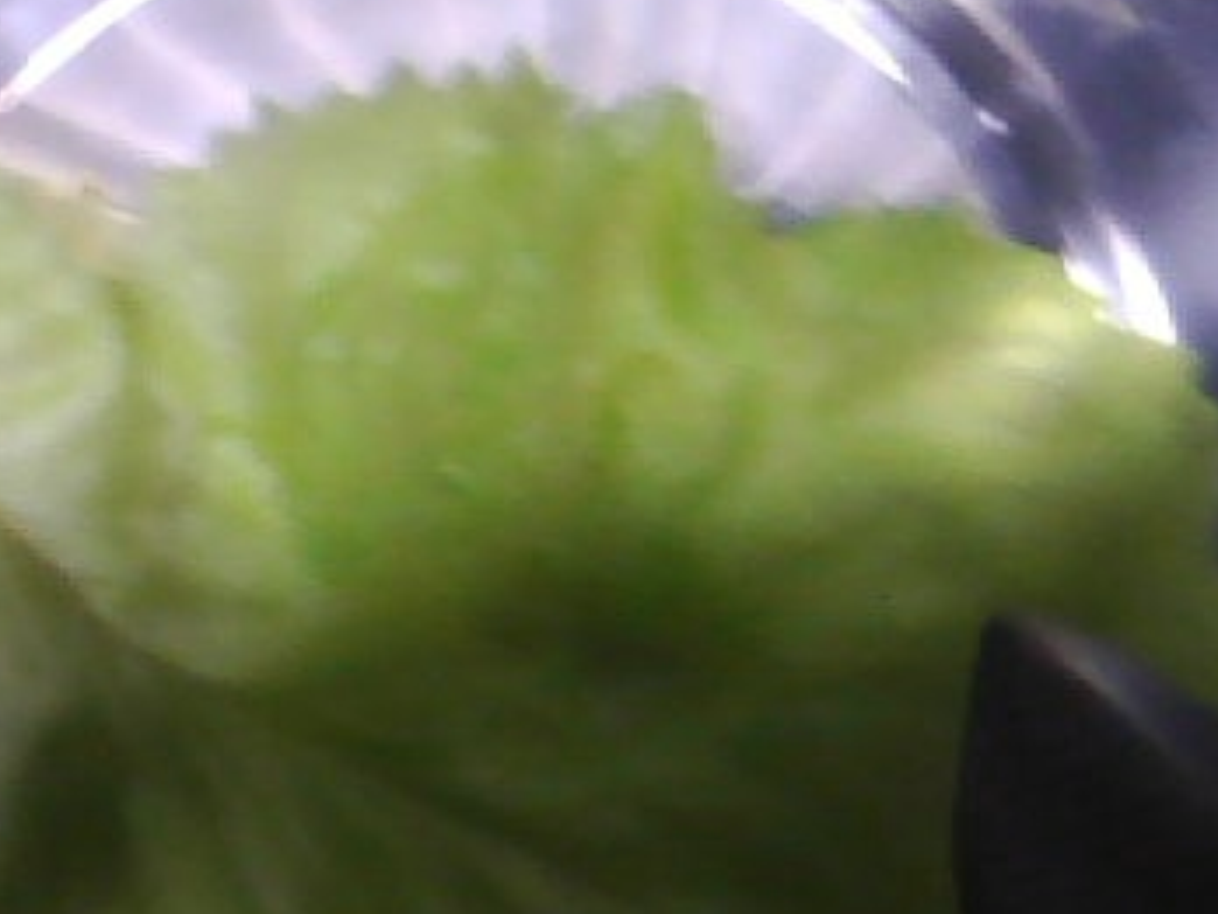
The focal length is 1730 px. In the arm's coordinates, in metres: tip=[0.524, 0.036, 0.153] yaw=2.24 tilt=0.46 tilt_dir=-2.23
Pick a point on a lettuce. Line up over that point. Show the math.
Lettuce: pixel (414, 565)
Going straight down, the gripper lands at: (414, 746)
Error right in the picture ~ 0.001 m
Error up in the picture ~ 0.013 m
Picture right, in the arm's axes = (cos(yaw), sin(yaw)) = (cos(2.24), sin(2.24)) = (-0.620, 0.784)
Picture up, in the arm's axes = (-sin(yaw), cos(yaw)) = (-0.784, -0.620)
Move = error right * picture right + error up * picture up = 0.001 * (-0.620, 0.784) + 0.013 * (-0.784, -0.620) = (-0.011, -0.007) m
Goal = tip + move = (0.524, 0.036) + (-0.011, -0.007) = (0.513, 0.029) m
Length of the move = sqrt((-0.011)**2 + (-0.007)**2) = 0.013 m
Lined up before the move (within 0.02 m)? 0.013 < 0.02, so yes
